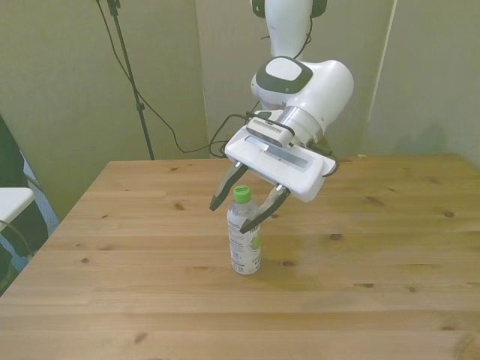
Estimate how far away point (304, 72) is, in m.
0.521
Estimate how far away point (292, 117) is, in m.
0.499
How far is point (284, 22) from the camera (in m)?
0.646
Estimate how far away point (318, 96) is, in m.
0.505
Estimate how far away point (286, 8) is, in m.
0.629
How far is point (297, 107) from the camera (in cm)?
50.4
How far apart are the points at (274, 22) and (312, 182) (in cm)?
41.3
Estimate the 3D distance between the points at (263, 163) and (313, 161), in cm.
8.6
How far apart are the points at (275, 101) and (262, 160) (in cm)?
12.9
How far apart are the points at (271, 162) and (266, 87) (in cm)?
14.8
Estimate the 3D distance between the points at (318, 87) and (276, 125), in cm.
10.0
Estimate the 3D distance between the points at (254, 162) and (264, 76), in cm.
16.3
